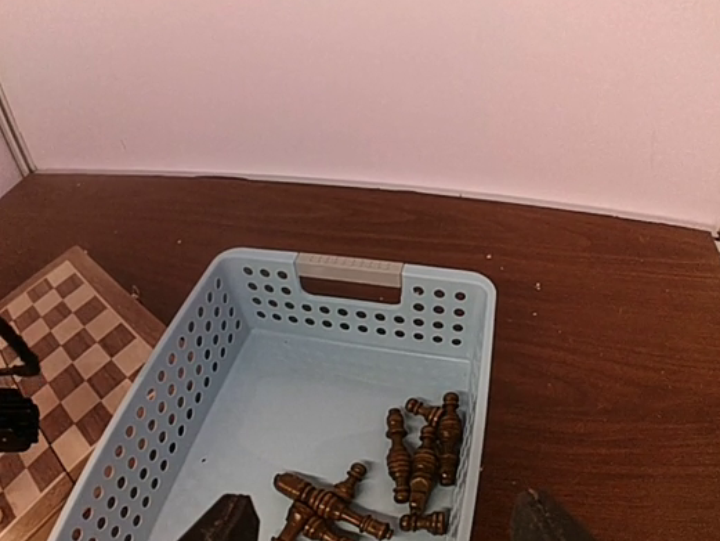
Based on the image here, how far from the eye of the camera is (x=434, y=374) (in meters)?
0.349

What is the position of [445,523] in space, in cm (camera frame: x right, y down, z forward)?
(5.2, 15.6, 25.8)

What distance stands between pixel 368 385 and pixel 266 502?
11.7cm

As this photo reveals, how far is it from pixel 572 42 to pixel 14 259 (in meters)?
0.742

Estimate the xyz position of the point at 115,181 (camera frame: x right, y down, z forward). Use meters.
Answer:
(-0.380, -0.136, 0.652)

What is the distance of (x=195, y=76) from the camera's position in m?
0.556

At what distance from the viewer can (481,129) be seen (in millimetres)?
499

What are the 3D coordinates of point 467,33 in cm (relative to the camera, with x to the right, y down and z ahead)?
(10.9, -24.3, 43.1)

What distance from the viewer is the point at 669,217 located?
486 millimetres

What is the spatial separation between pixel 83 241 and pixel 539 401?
556 millimetres

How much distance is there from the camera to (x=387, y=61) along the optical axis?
0.479 meters

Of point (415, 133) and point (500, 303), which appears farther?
point (415, 133)

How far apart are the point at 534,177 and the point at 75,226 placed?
608 millimetres

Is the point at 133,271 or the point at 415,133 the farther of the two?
the point at 415,133

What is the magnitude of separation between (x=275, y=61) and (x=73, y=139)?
43.9cm

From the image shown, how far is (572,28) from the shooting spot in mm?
392

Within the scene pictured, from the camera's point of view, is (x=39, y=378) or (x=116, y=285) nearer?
(x=39, y=378)

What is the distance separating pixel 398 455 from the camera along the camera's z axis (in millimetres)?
289

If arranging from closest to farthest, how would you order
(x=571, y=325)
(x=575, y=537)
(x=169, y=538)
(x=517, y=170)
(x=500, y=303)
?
1. (x=575, y=537)
2. (x=169, y=538)
3. (x=571, y=325)
4. (x=500, y=303)
5. (x=517, y=170)

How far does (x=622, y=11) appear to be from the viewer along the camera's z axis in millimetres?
361

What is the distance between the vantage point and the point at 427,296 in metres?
0.326

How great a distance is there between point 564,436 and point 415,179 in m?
0.361

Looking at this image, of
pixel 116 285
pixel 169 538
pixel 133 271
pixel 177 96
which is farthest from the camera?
pixel 177 96
